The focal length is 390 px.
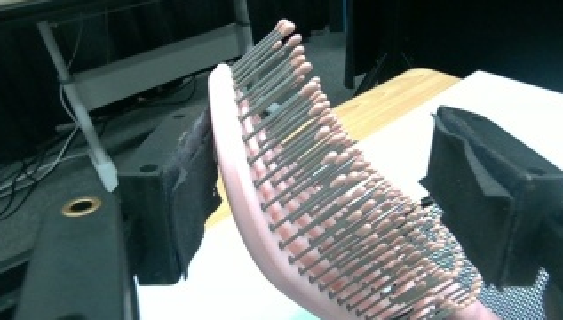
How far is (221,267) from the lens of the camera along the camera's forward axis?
301 millimetres

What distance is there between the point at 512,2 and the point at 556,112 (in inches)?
28.02

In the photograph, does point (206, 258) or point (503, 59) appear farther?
point (503, 59)

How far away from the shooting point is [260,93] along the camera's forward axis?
3.34 inches

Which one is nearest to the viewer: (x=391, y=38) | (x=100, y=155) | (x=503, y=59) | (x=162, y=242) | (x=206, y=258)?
(x=162, y=242)

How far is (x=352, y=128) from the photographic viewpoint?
468 mm

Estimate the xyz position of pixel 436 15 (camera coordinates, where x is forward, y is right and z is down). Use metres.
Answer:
(1.224, 0.506, -0.473)

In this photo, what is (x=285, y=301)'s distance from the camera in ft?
0.890

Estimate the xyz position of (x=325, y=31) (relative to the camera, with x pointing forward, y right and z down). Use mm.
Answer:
(2540, 298, -860)

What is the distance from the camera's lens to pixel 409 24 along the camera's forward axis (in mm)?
1337

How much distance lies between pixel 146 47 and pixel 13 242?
3.320 feet

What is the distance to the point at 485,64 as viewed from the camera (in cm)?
112.7

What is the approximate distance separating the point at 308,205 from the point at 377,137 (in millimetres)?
358

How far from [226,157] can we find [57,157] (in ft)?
6.088

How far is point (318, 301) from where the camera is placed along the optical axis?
0.098 meters

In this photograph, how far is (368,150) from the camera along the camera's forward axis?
408mm

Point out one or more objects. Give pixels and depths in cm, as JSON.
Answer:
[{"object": "bristles", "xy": [338, 203], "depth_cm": 8.4}]

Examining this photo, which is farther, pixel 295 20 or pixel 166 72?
pixel 295 20
